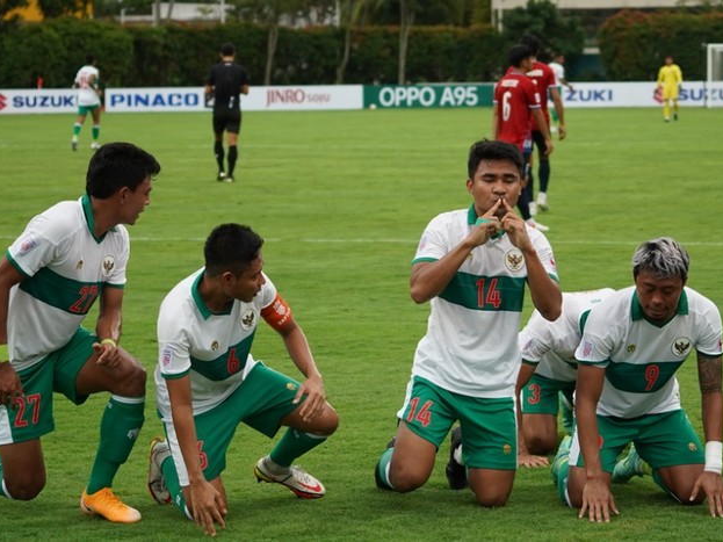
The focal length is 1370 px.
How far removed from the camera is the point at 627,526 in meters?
5.76

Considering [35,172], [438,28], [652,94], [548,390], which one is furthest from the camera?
[438,28]

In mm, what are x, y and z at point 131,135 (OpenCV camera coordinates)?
(-5821, -3440, 34794)

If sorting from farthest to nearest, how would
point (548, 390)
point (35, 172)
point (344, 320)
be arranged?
point (35, 172) > point (344, 320) > point (548, 390)

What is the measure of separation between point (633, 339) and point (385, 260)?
789 cm

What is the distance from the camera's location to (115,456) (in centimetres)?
612

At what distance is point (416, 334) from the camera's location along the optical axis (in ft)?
33.6

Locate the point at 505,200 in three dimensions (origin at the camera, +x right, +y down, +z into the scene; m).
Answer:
(0.65, -0.32, 6.19)

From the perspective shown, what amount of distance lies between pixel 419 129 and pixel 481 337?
3192 centimetres

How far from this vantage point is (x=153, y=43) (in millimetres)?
62895

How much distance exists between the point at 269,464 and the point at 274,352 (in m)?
3.30

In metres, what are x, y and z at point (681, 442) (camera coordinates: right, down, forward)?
(1.46, 0.79, 6.27)

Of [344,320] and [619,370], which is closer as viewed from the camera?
[619,370]

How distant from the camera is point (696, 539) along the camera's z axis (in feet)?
18.2

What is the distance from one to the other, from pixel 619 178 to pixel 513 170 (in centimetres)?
1641

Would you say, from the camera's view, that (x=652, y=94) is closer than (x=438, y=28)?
Yes

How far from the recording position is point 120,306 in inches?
254

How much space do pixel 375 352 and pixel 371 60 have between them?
59.8 m

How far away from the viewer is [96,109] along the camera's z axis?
3064 cm

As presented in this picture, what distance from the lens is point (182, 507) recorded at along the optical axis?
233 inches

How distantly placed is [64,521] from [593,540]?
2284 mm

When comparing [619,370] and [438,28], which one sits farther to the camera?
[438,28]

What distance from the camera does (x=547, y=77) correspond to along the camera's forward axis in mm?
17651
